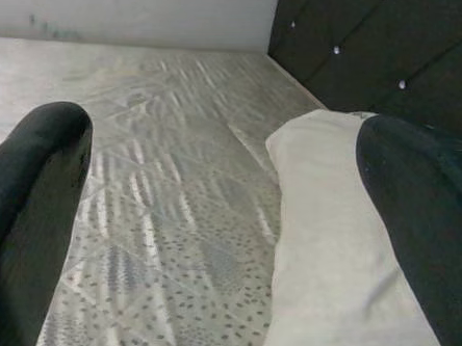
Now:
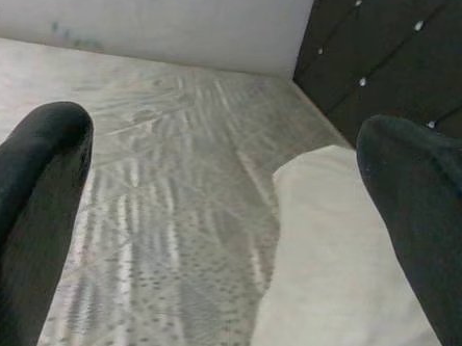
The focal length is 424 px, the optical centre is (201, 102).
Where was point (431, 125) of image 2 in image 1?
[402, 86]
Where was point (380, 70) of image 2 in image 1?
[352, 37]
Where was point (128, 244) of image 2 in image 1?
[147, 215]
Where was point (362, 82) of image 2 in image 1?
[336, 50]
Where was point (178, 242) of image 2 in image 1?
[191, 209]
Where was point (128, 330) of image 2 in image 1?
[163, 286]
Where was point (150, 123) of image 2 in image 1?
[143, 105]
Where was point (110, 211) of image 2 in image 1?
[124, 188]
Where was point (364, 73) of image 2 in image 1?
[337, 42]
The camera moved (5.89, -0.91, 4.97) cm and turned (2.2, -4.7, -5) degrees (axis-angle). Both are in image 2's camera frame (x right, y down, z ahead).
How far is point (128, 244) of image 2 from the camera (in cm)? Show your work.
In image 1: (147, 215)
Lens distortion: small
Corrected for the turn = (147, 215) rotated by (-2.2, 4.7, 5) degrees = (171, 228)
Parallax in x = 171 - 128 = 43 px
Pixels from centre = 171 - 201 = -30 px
Depth = (focal length * move right - pixels from centre * move ahead) / parallax = (424 * 5.89 - (-30) * 4.97) / 43 = (2497.36 - (-149.1)) / 43 = 2646.46 / 43 = 61.5 cm
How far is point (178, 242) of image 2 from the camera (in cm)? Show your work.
In image 1: (191, 209)
Lens distortion: small
Corrected for the turn = (191, 209) rotated by (-2.2, 4.7, 5) degrees = (216, 227)
Parallax in x = 216 - 178 = 38 px
Pixels from centre = 216 - 201 = 15 px
Depth = (focal length * move right - pixels from centre * move ahead) / parallax = (424 * 5.89 - 15 * 4.97) / 38 = (2497.36 - 74.55) / 38 = 2422.81 / 38 = 63.8 cm
